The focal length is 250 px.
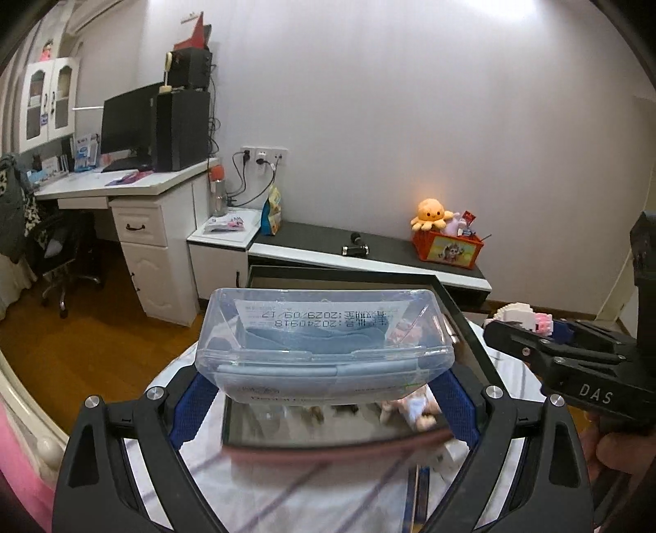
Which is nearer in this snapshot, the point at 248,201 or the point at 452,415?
the point at 452,415

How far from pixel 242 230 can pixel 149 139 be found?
2.469ft

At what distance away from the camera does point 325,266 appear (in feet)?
3.395

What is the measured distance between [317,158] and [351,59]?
21.48 inches

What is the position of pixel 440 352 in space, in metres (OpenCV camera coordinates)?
(0.041, 0.029, 0.077)

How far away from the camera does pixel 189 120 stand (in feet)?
2.811

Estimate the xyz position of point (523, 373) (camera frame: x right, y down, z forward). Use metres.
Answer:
(0.310, 0.159, 0.271)

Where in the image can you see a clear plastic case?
[323,340]

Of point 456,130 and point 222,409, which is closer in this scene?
point 222,409

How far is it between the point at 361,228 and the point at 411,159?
1.499ft

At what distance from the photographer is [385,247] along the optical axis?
48.01 inches

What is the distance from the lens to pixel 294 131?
109.0cm

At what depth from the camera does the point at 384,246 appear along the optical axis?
123.7 centimetres

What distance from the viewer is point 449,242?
1.106m

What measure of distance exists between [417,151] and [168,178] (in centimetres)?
113.0

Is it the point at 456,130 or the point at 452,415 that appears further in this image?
the point at 456,130

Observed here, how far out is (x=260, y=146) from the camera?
1138mm

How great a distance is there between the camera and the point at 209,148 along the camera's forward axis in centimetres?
109.7
